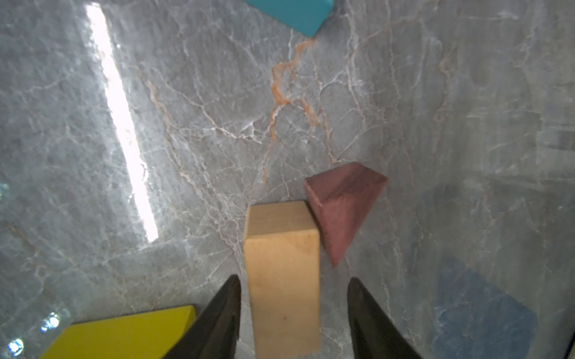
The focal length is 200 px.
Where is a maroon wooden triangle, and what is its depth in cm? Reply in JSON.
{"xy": [341, 211], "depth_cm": 7.9}
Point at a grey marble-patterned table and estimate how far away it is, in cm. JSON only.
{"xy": [187, 124], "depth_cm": 8.8}
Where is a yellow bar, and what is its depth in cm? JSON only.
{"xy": [124, 332], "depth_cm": 9.7}
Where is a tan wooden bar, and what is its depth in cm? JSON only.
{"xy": [282, 264], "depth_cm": 7.9}
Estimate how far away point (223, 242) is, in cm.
10.3
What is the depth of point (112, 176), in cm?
8.8
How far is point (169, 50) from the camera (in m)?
0.08
